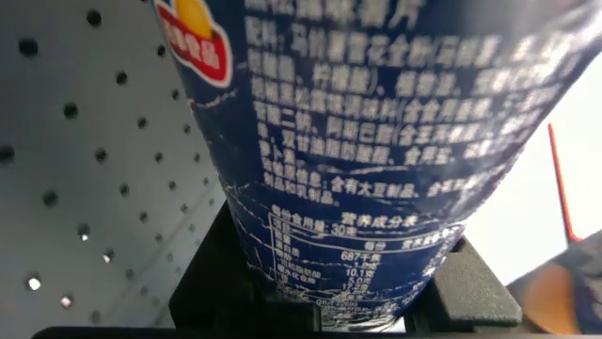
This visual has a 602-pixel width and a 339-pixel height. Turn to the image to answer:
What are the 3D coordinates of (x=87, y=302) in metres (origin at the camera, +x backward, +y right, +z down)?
(-0.150, -0.105, 0.064)

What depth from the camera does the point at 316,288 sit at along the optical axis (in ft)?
0.22

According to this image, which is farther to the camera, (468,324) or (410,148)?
(468,324)

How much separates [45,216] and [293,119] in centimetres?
12.4

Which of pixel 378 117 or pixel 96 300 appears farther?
pixel 96 300

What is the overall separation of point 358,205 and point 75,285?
5.99 inches

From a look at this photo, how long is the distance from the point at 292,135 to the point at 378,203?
17 millimetres

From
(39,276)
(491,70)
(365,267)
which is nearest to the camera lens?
(491,70)

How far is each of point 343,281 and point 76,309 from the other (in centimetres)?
14.9

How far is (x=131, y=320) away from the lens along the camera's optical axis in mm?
190

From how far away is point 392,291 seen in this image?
0.218ft

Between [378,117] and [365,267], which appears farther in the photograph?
[365,267]

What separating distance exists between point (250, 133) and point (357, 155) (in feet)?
0.05

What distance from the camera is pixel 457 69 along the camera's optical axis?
33mm

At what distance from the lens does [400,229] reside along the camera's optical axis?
51mm

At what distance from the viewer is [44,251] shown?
0.12 metres

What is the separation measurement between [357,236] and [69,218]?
0.420ft

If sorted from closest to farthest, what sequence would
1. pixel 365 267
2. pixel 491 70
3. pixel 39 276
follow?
1. pixel 491 70
2. pixel 365 267
3. pixel 39 276

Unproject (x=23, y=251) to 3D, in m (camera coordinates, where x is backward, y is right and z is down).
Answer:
(-0.111, -0.101, 0.029)

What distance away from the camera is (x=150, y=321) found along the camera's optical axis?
211 mm

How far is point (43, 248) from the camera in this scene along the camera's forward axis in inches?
4.66

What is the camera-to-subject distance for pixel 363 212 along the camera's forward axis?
48 mm

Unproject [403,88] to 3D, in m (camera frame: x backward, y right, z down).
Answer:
(-0.035, 0.012, -0.010)
